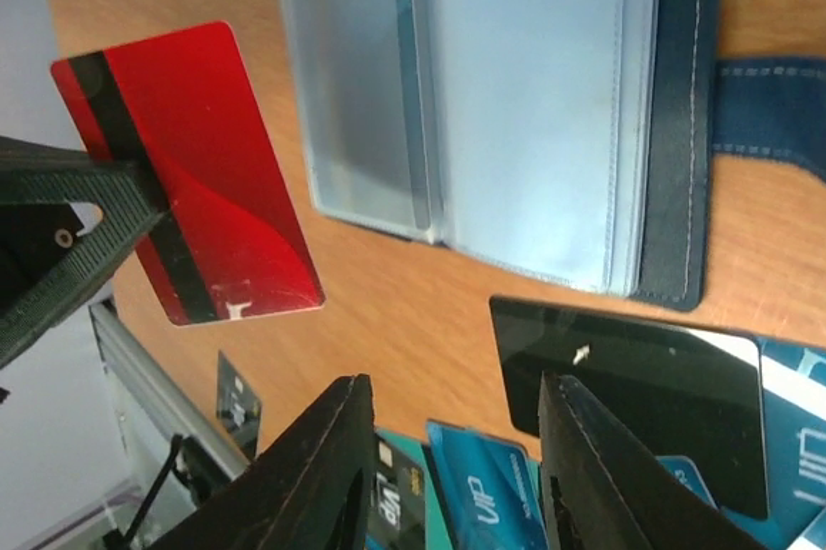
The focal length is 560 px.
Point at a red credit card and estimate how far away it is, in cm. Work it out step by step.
Position in the image: (166, 103)
Opposite edges: (138, 42), (234, 318)
Size in the image = √((234 − 138)² + (318 − 42)²) = 292 px
Physical size ≈ 8.3 cm
Depth = focal length × physical size / size in the image = 560 × 8.3 / 292 = 15.9 cm
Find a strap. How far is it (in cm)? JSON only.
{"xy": [791, 110], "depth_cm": 11.5}
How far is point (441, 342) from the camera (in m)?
0.22
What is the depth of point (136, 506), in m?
0.69
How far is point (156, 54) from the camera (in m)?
0.14
